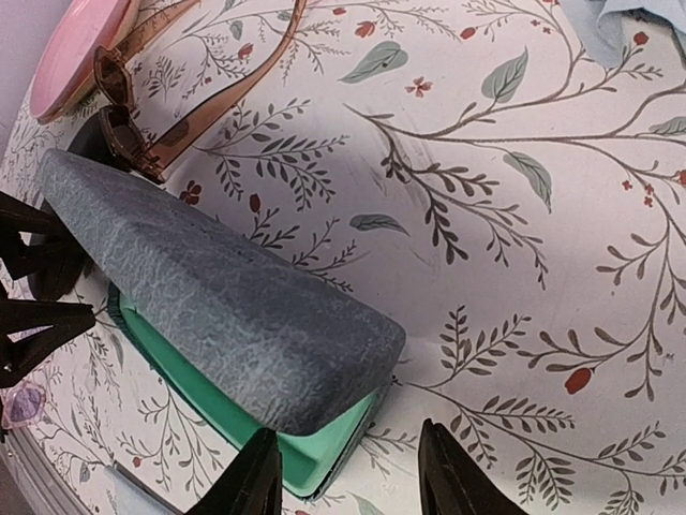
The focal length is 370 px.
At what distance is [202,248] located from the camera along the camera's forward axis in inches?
3.52

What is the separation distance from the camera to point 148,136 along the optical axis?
217mm

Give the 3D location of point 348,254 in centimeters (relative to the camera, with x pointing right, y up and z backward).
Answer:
(0.2, 0.0, -14.8)

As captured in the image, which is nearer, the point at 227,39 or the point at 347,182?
the point at 347,182

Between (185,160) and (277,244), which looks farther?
(185,160)

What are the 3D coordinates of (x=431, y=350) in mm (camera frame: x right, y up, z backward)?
(32, -35, -130)

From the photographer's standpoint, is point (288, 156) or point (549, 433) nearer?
point (549, 433)

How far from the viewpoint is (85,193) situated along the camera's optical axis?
0.09 m

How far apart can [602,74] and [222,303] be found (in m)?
0.17

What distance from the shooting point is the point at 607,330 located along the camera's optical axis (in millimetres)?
105

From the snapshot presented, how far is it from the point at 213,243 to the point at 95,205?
1.51 inches

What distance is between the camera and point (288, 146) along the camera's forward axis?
168 millimetres

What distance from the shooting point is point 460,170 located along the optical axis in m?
0.14

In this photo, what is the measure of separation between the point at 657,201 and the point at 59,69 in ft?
1.76

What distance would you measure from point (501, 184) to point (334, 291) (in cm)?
7.4

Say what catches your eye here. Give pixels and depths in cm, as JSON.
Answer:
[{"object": "case lid", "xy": [215, 311], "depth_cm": 6.7}]

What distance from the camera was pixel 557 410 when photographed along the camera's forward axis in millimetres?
108

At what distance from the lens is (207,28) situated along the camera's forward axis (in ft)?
0.70
